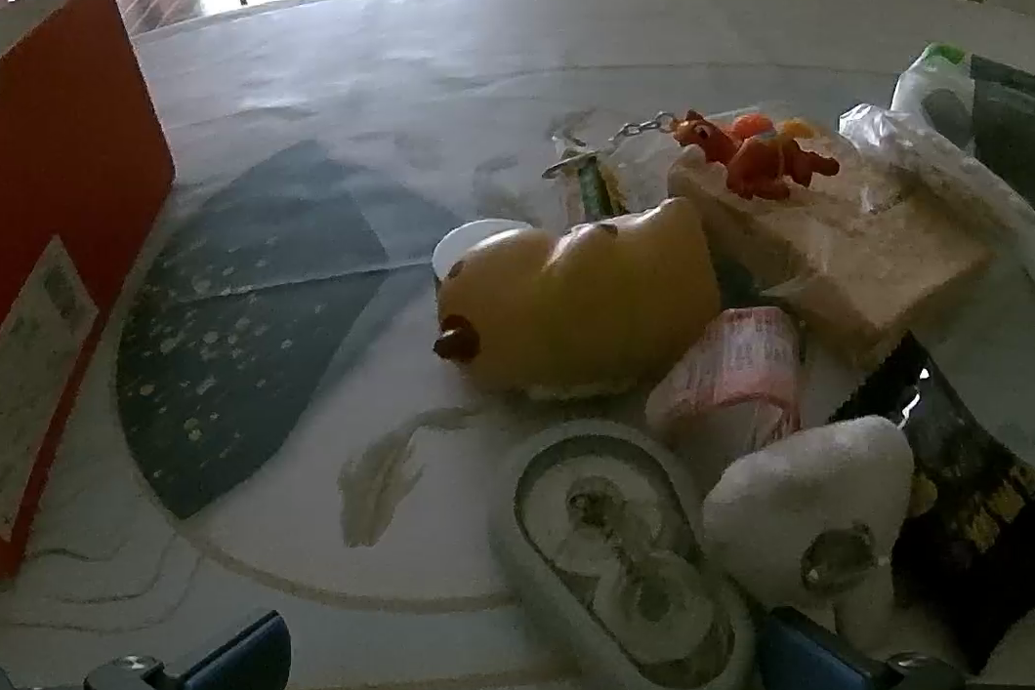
[request] So in this shot, is the grey-green oval correction-tape dispenser right or left of the tan rectangular block located at [838, 250]?
[reply] Left.
[request] Which side of the image would the grey-green oval correction-tape dispenser move toward on its way to the white tooth-shaped plush toy located at [813, 513], the left or the right?
[reply] Right.
[request] Which way along the image's horizontal axis does the black crinkled snack packet need to go to meet the pink-printed paper roll? Reply with left or right.
[reply] Left.
[request] In the robot's view, is the yellow duck-shaped soft toy located at [584, 304] wider than 20 mm? Reply YES or NO.
[reply] YES.
